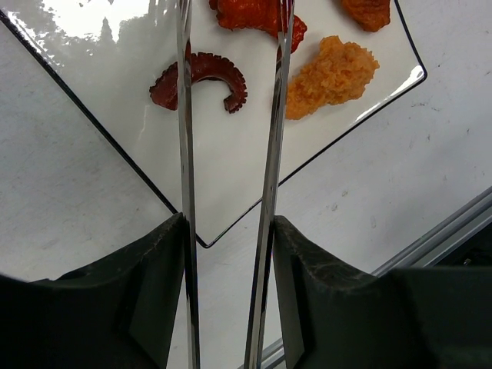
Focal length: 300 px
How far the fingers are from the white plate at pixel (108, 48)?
Distance is 122 millimeters.
